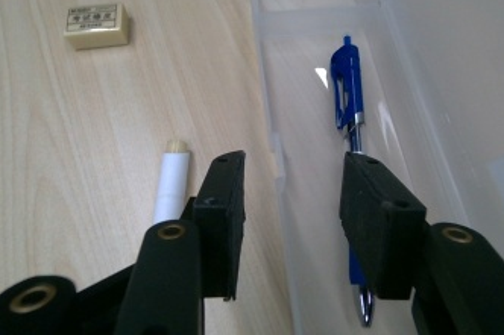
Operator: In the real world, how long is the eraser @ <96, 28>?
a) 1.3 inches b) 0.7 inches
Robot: a) 1.3 inches
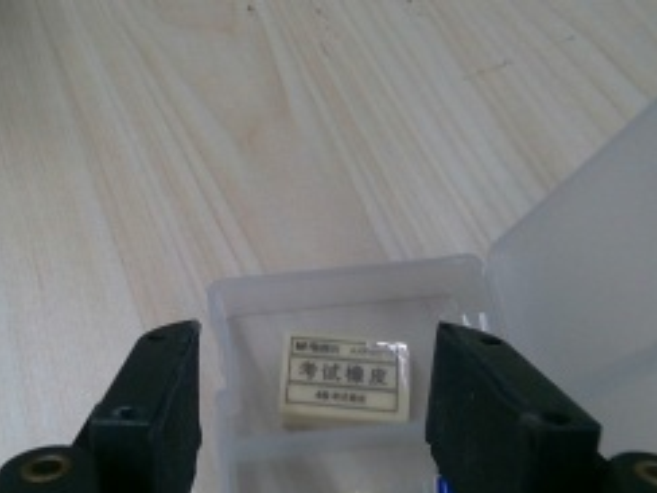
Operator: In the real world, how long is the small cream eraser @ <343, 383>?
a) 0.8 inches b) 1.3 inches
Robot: b) 1.3 inches
